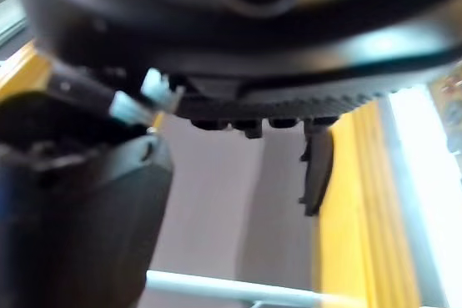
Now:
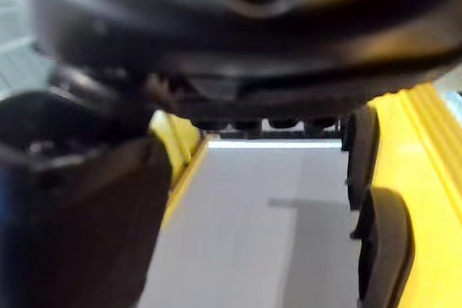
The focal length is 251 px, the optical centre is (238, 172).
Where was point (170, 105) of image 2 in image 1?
on the gripper
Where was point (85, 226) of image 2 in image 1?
on the gripper
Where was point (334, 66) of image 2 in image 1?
on the gripper
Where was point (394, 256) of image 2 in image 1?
[329, 145]
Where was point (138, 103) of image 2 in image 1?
on the gripper
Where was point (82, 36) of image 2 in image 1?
on the gripper
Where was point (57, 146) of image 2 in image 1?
on the gripper
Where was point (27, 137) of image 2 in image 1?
on the gripper
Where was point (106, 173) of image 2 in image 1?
on the gripper
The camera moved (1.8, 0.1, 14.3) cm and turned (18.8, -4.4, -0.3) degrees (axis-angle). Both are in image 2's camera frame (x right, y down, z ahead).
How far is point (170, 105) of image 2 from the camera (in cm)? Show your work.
Same point in image 1: it moves with the camera, so can't triangulate
Depth by eye ≈ 6.3 cm
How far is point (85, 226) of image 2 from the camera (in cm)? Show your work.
Same point in image 1: it moves with the camera, so can't triangulate
Depth by eye ≈ 5.8 cm
